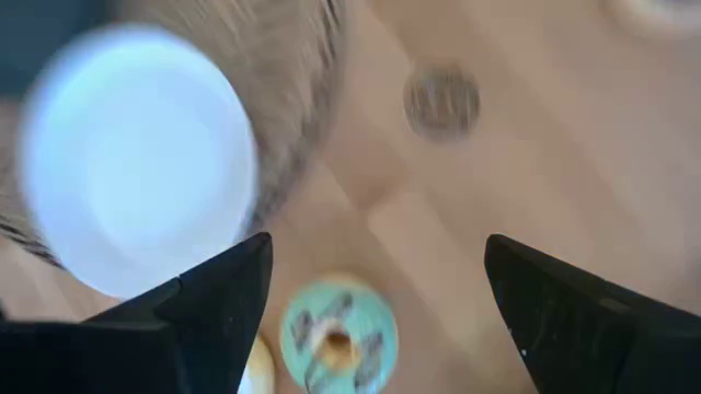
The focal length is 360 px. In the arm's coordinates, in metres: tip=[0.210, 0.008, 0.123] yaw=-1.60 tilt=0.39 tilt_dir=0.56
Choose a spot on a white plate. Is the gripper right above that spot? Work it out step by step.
White plate: pixel (137, 146)
Going straight down, the gripper lands at: (410, 216)
Gap right in the picture ≈ -0.210 m
Gap up in the picture ≈ 0.050 m
Picture right, in the arm's axes = (cos(yaw), sin(yaw)) = (cos(-1.60), sin(-1.60)) = (-0.029, -1.000)
Picture up, in the arm's axes = (-sin(yaw), cos(yaw)) = (1.000, -0.029)
Move = gap right × picture right + gap up × picture up = -0.210 × (-0.029, -1.000) + 0.050 × (1.000, -0.029) = (0.056, 0.209) m
Goal = tip + move = (0.210, 0.008) + (0.056, 0.209) = (0.266, 0.217) m
Length of the move = √(0.056² + 0.209²) = 0.216 m
Lined up (within 0.02 m)? 0.216 ≥ 0.02, so no
